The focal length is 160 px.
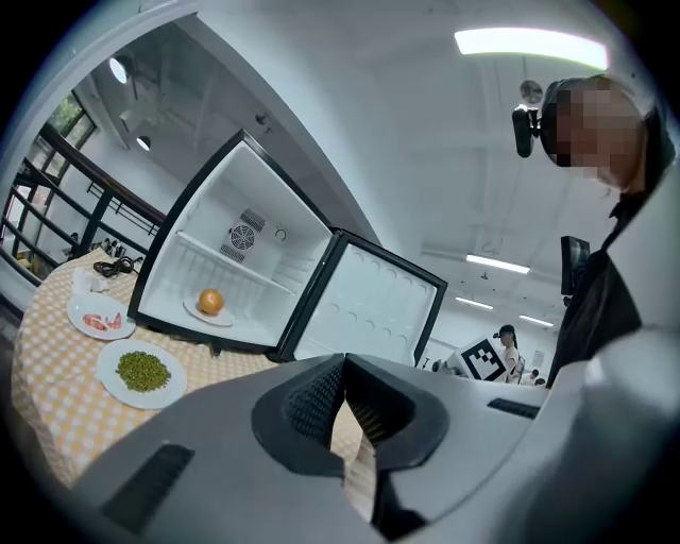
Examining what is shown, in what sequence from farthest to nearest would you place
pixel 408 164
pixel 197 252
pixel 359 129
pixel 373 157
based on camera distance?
pixel 408 164, pixel 373 157, pixel 359 129, pixel 197 252

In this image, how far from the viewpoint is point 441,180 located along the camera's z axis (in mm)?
2317

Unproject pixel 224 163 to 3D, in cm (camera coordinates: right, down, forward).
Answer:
(-24.9, -23.4, 25.5)

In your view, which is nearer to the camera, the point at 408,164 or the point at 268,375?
the point at 268,375

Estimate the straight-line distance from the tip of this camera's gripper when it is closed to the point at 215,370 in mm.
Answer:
360

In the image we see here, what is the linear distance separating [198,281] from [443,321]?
238.26 inches

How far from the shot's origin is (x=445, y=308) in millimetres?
4928

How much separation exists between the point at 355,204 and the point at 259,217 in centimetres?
149.0

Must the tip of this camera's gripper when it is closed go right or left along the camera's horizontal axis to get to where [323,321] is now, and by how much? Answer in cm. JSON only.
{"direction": "left", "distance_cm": 6.5}

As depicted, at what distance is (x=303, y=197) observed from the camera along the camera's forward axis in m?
0.424

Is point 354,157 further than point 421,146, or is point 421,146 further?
point 421,146

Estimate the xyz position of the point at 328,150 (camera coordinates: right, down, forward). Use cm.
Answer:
(-13.0, -117.3, 130.5)

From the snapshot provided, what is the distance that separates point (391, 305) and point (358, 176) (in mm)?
1738

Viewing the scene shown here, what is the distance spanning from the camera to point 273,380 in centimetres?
6.7

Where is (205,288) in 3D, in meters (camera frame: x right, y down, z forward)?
(-0.459, 0.050, 0.442)

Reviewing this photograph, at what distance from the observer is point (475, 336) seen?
407.3cm

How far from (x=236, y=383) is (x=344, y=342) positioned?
1.437 feet

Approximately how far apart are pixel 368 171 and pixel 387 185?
0.544m

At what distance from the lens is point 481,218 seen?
250.9 centimetres

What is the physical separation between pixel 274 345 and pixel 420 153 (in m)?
3.068

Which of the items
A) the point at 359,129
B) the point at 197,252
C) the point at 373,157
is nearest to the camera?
the point at 197,252

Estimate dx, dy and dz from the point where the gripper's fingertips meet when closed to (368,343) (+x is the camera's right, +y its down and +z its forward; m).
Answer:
(0.071, 0.164, 0.359)

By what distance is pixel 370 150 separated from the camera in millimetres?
1757

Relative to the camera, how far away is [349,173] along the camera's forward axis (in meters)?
1.582

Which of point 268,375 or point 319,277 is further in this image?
point 319,277

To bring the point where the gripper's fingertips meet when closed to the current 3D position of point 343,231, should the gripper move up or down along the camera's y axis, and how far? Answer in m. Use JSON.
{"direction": "up", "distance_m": 0.194}

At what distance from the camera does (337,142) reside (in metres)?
1.360
